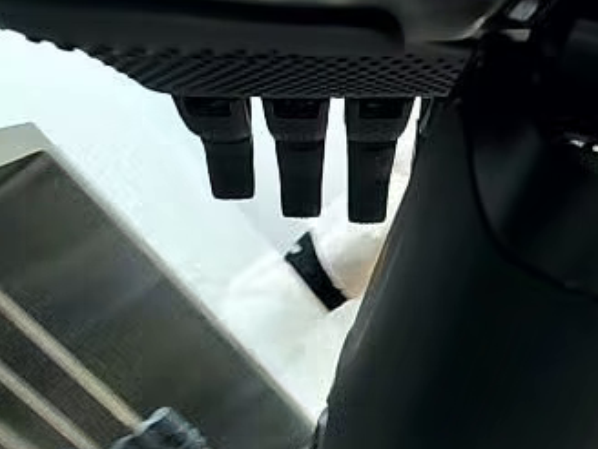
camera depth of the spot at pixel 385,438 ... 3.0 inches
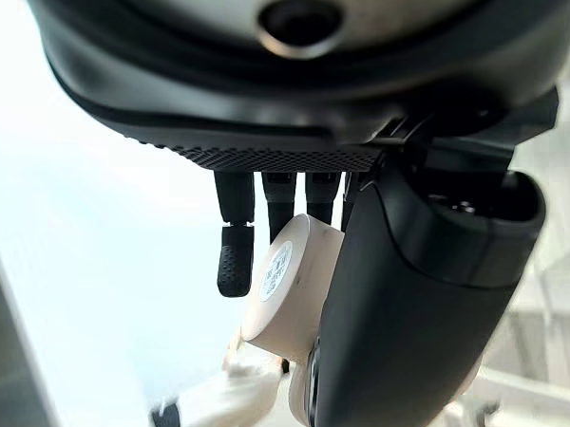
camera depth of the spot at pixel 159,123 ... 2.5 inches
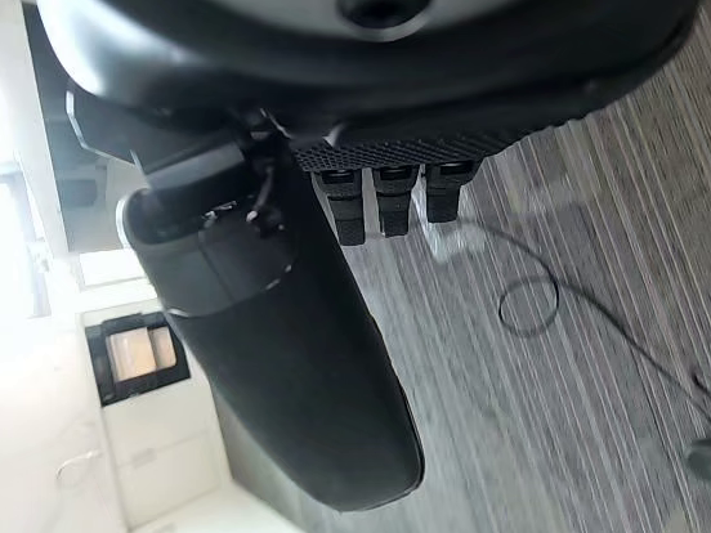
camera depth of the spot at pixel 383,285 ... 47.1 inches
